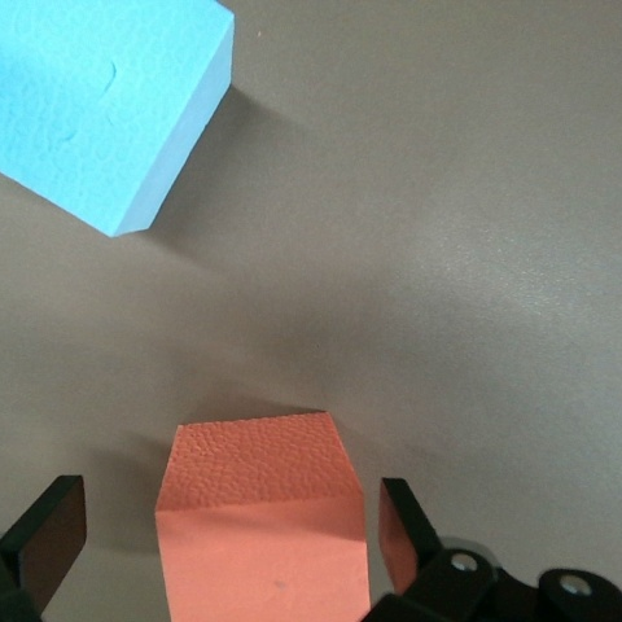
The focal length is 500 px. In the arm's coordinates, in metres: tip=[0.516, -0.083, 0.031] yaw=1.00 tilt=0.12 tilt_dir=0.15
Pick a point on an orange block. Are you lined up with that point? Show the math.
Orange block: at (259, 518)
Going straight down, the gripper lands at: (231, 506)
Error right in the picture ≈ 0.008 m
Error up in the picture ≈ 0.008 m (measured parallel to the ground, though from here the point appears below the landing spot)
Picture right, in the arm's axes = (cos(yaw), sin(yaw)) = (cos(1.00), sin(1.00)) = (0.540, 0.841)
Picture up, in the arm's axes = (-sin(yaw), cos(yaw)) = (-0.841, 0.540)
Move = error right · picture right + error up · picture up = 0.008 · (0.540, 0.841) + 0.008 · (-0.841, 0.540) = (-0.002, 0.011) m
New position = tip + move = (0.516, -0.083) + (-0.002, 0.011) = (0.514, -0.072) m
Distance to move = √((-0.002)² + 0.011²) = 0.011 m
Lined up (within 0.02 m)? 0.011 < 0.02, so yes
